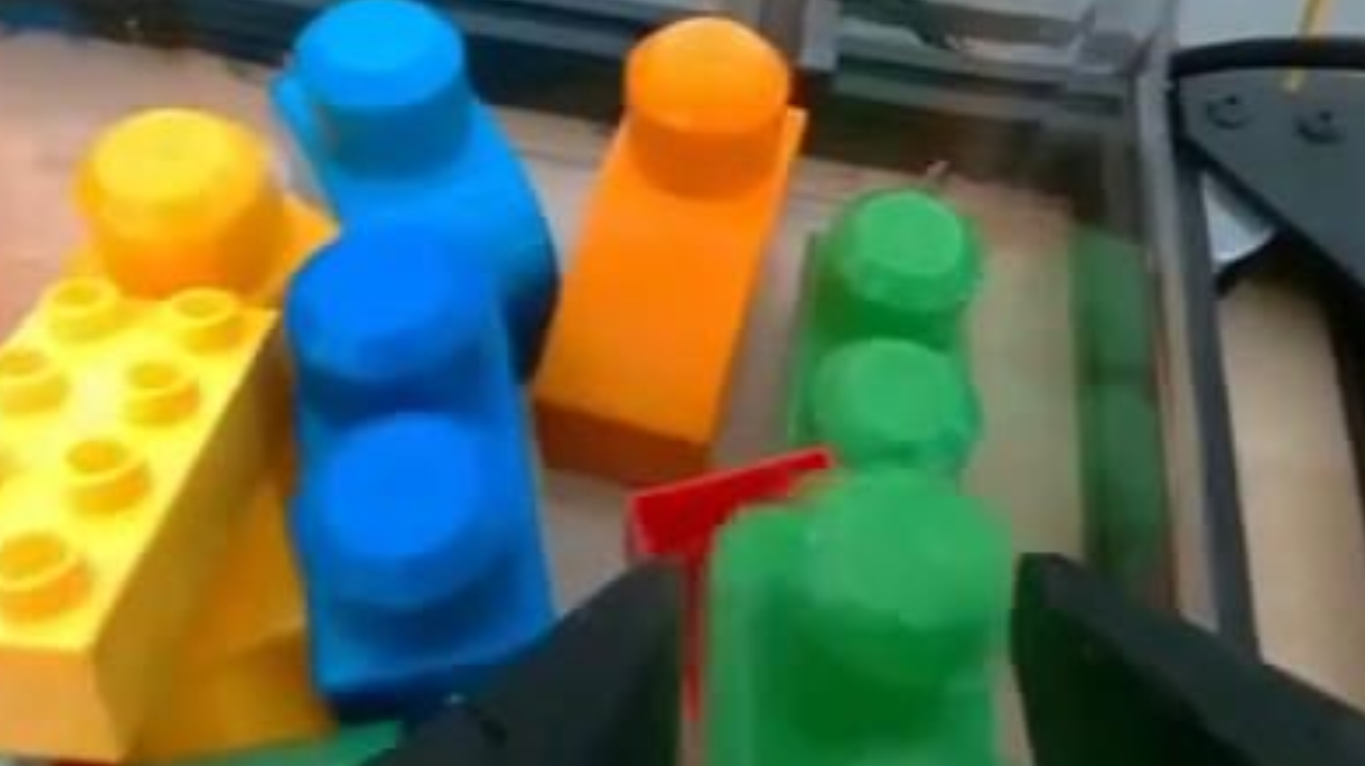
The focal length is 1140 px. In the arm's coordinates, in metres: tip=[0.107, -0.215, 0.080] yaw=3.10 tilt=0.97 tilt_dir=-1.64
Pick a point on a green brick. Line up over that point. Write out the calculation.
Green brick: pixel (862, 645)
Going straight down, the gripper lands at: (839, 622)
Gap right in the image ≈ 0.002 m
Gap up in the image ≈ -0.002 m
Image right, in the arm's axes = (cos(yaw), sin(yaw)) = (cos(3.10), sin(3.10)) = (-0.999, 0.042)
Image up, in the arm's axes = (-sin(yaw), cos(yaw)) = (-0.042, -0.999)
Move = gap right × image right + gap up × image up = 0.002 × (-0.999, 0.042) + (-0.002) × (-0.042, -0.999) = (-0.002, 0.002) m
Target = tip + move = (0.107, -0.215) + (-0.002, 0.002) = (0.105, -0.213) m
Distance to move = √((-0.002)² + 0.002²) = 0.003 m
Lined up to begin with (within 0.02 m)? 0.003 < 0.02, so yes
